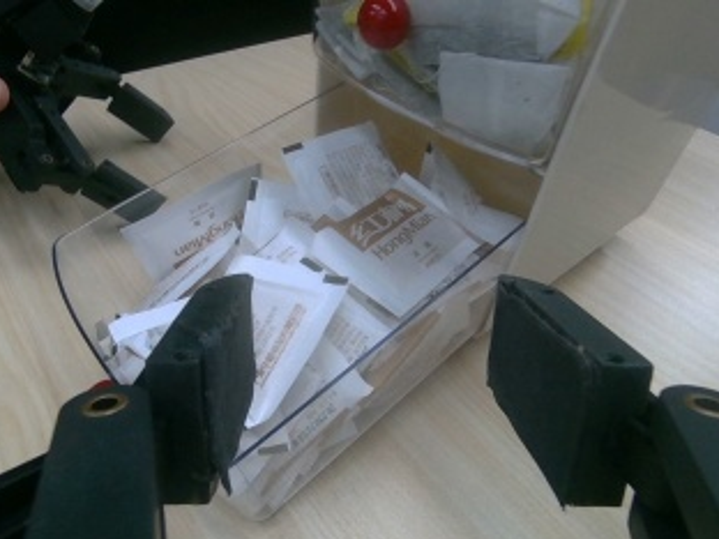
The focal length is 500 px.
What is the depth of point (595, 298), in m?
0.27
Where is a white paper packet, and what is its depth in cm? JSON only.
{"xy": [192, 219], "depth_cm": 22.4}
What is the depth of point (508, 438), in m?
0.21
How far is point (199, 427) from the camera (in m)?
0.07
